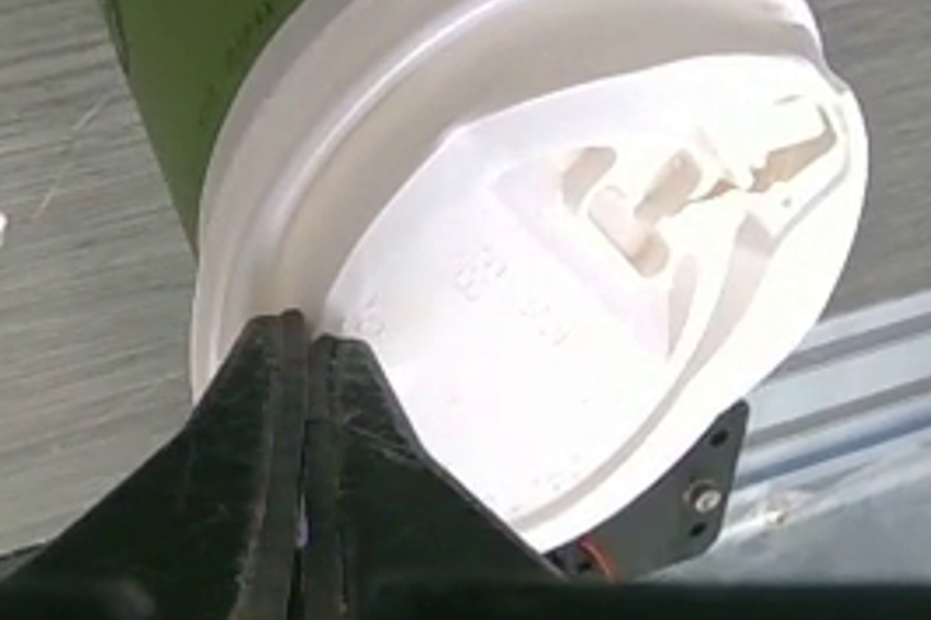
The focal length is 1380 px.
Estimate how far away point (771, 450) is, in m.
0.432
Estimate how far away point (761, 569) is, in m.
0.468
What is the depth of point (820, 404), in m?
0.430
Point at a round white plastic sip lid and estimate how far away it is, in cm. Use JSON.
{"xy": [547, 155], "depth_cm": 14.4}
